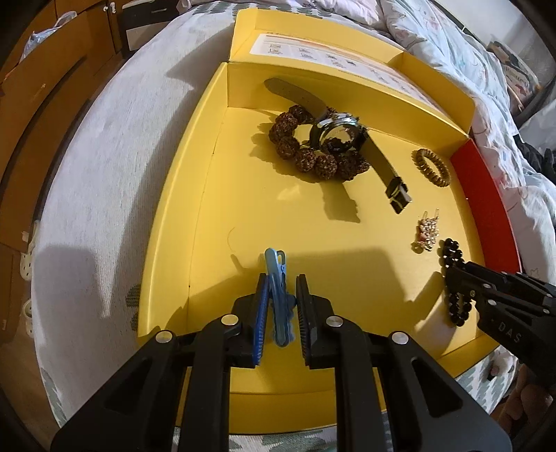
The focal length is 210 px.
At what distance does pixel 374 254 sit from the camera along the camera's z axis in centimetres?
14.8

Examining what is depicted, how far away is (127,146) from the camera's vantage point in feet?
0.473

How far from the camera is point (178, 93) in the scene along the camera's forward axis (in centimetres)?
17.1

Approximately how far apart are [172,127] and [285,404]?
0.223 meters

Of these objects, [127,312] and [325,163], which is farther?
[325,163]

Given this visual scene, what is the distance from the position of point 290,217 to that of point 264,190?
28 millimetres

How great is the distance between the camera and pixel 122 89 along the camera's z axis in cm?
17.8

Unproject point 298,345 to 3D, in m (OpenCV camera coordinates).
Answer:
(0.012, 0.072, 0.117)

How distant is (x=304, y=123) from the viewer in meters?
0.192

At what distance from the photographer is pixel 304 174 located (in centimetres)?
16.8

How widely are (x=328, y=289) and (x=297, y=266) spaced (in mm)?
25

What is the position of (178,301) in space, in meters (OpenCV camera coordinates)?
(-0.055, 0.041, 0.103)

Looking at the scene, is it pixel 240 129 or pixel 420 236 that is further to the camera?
pixel 240 129

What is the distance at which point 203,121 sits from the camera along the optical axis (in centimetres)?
12.3

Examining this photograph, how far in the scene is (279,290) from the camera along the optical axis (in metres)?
0.111

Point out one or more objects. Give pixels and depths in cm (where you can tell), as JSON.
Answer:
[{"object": "yellow box", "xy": [209, 209], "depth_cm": 14.5}, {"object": "blue hair clip", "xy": [278, 296], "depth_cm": 11.1}, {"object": "bracelet", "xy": [453, 253]}]

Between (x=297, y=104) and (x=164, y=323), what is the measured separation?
0.696ft

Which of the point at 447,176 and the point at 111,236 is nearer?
the point at 111,236
